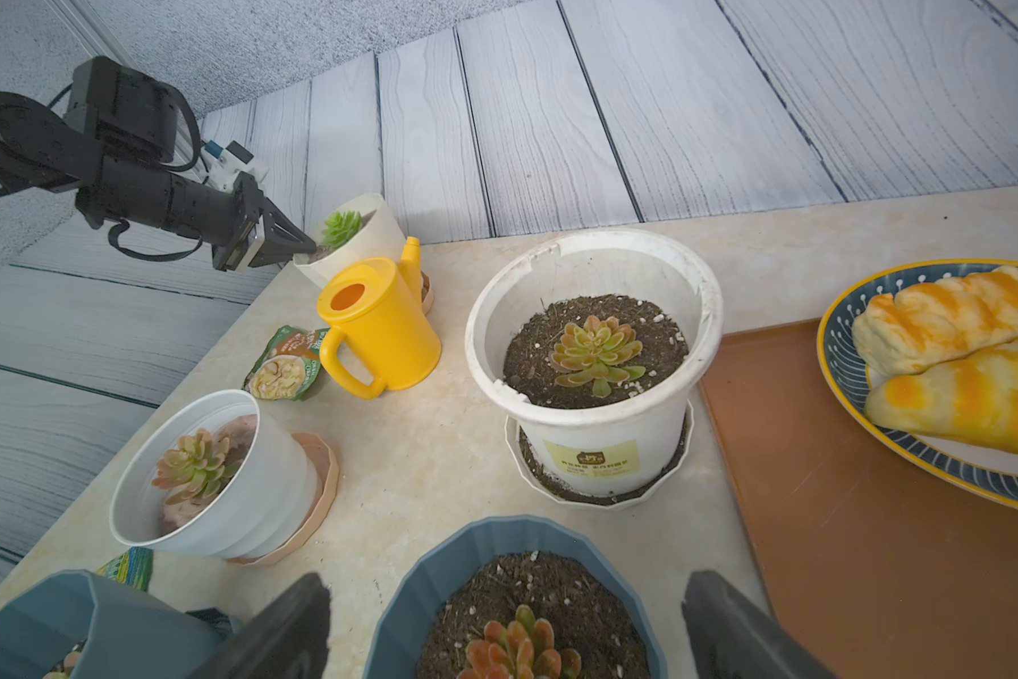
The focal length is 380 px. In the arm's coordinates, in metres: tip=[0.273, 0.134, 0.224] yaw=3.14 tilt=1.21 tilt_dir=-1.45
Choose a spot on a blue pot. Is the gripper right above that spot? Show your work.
Blue pot: at (446, 576)
Where the gripper would land: (586, 651)
Gap right in the picture ≈ -0.073 m
Gap up in the picture ≈ 0.032 m
Picture right, in the arm's axes = (cos(yaw), sin(yaw)) = (cos(3.14), sin(3.14)) = (-1.000, 0.002)
Picture up, in the arm's axes = (-sin(yaw), cos(yaw)) = (-0.002, -1.000)
Move = gap right × picture right + gap up × picture up = -0.073 × (-1.000, 0.002) + 0.032 × (-0.002, -1.000) = (0.073, -0.032) m
New position = tip + move = (0.273, 0.134) + (0.073, -0.032) = (0.346, 0.102) m
Distance to move = √(0.073² + (-0.032)²) = 0.080 m
Lined up (within 0.02 m)? 0.080 ≥ 0.02, so no
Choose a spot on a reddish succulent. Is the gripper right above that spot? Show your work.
Reddish succulent: at (522, 646)
Where the gripper would land: (586, 651)
Gap right in the picture ≈ -0.029 m
Gap up in the picture ≈ 0.001 m
Picture right, in the arm's axes = (cos(yaw), sin(yaw)) = (cos(3.14), sin(3.14)) = (-1.000, 0.002)
Picture up, in the arm's axes = (-sin(yaw), cos(yaw)) = (-0.002, -1.000)
Move = gap right × picture right + gap up × picture up = -0.029 × (-1.000, 0.002) + 0.001 × (-0.002, -1.000) = (0.029, -0.001) m
New position = tip + move = (0.273, 0.134) + (0.029, -0.001) = (0.302, 0.133) m
Distance to move = √(0.029² + (-0.001)²) = 0.029 m
Lined up (within 0.02 m)? 0.029 ≥ 0.02, so no
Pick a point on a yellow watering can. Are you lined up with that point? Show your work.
Yellow watering can: at (380, 334)
Where the gripper would land: (586, 651)
Gap right in the picture ≈ -0.182 m
Gap up in the picture ≈ 0.253 m
Picture right, in the arm's axes = (cos(yaw), sin(yaw)) = (cos(3.14), sin(3.14)) = (-1.000, 0.002)
Picture up, in the arm's axes = (-sin(yaw), cos(yaw)) = (-0.002, -1.000)
Move = gap right × picture right + gap up × picture up = -0.182 × (-1.000, 0.002) + 0.253 × (-0.002, -1.000) = (0.181, -0.253) m
New position = tip + move = (0.273, 0.134) + (0.181, -0.253) = (0.454, -0.119) m
Distance to move = √(0.181² + (-0.253)²) = 0.311 m
Lined up (within 0.02 m)? 0.311 ≥ 0.02, so no
